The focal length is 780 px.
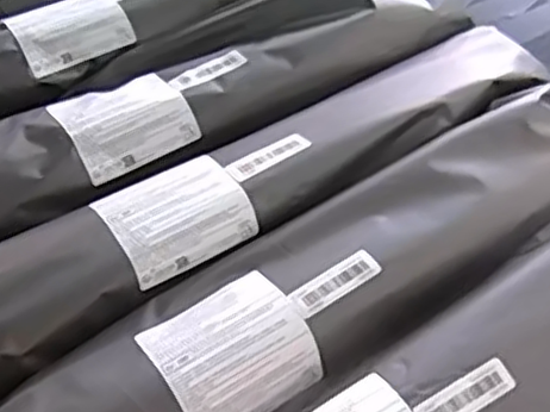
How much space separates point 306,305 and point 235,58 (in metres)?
0.240

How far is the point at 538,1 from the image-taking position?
90.2 cm

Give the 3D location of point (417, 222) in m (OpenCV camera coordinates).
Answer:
(0.100, 0.011, 0.583)

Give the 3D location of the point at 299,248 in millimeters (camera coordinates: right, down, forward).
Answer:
(16, 29, 558)

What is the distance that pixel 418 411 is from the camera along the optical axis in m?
0.488

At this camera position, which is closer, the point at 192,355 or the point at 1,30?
the point at 192,355

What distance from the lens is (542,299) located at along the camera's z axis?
1.792 feet

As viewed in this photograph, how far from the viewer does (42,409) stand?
46.3cm

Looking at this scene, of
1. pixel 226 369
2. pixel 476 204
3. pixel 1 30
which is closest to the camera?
pixel 226 369

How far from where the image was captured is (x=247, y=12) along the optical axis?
2.336 ft

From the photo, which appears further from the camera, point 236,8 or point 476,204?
point 236,8

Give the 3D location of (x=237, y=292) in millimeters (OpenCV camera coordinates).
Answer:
(-26, 58, 531)

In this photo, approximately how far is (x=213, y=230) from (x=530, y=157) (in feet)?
0.836

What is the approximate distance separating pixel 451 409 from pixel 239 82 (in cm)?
30.5

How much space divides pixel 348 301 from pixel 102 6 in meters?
0.349

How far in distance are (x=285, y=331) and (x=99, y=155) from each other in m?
0.205

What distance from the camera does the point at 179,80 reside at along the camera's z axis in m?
0.648

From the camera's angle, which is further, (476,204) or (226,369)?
(476,204)

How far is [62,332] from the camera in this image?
507 mm

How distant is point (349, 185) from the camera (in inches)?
23.55

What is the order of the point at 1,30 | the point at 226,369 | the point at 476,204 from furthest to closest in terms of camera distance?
the point at 1,30 > the point at 476,204 > the point at 226,369

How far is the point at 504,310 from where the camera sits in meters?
0.543

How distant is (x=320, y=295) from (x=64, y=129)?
0.236m
